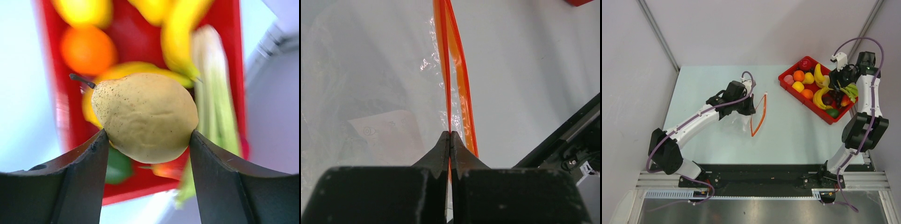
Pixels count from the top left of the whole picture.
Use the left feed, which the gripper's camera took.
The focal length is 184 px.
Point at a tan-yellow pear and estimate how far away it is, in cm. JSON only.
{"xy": [147, 116], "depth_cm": 12.1}
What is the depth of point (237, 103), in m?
0.30
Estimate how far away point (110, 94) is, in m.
0.13
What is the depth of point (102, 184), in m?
0.12
